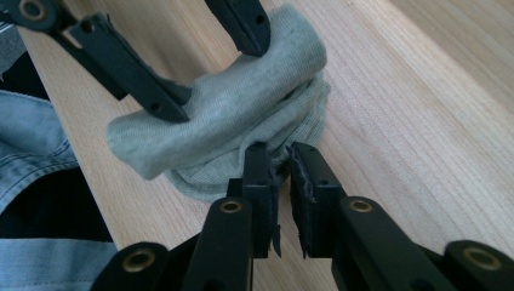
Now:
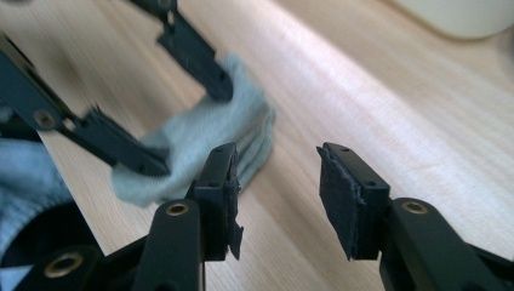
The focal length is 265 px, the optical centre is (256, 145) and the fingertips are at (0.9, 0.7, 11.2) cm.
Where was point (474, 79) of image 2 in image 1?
out of view
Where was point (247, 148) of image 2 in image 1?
[296, 128]
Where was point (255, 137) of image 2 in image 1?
[305, 116]
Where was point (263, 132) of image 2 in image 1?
[315, 113]
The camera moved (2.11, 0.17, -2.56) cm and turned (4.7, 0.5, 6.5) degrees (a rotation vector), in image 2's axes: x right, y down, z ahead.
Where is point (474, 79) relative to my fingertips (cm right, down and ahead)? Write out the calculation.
Match in image 1: out of view, so can't triangulate
Depth: about 13.8 cm
Right of the camera: about 11.5 cm
Down from the camera: about -3.5 cm
Offset = (right, down, depth) - fingertips = (11.5, -3.5, 13.8) - (0.9, 0.7, 11.2) = (10.6, -4.2, 2.6) cm
If I closed now, would that point be between the fingertips? no
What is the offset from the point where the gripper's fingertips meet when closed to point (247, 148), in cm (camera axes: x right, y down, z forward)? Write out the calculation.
Match in image 1: (296, 128)
Lens distortion: small
Corrected for the turn = (296, 128) rotated by (-4.7, -0.5, -6.5) degrees = (293, 145)
Shift in x = 293 - 247 = 46 px
Pixels from centre = 293 - 256 = 37 px
Depth = (focal length * move right - pixels from centre * move ahead) / shift = (265 * 2.11 - 37 * (-2.56)) / 46 = (559.15 - (-94.72)) / 46 = 653.87 / 46 = 14.2 cm
Right of the camera = (x - centre x) * depth / focal length = (247 - 256) * 14.2 / 265 = -0.5 cm
Down from the camera = (y - centre y) * depth / focal length = (148 - 145) * 14.2 / 265 = 0.2 cm
Offset = (right, down, depth) - fingertips = (-0.5, 0.2, 14.2) - (0.9, 0.7, 11.2) = (-1.4, -0.5, 3.0) cm
If I closed now, would that point be between the fingertips? no
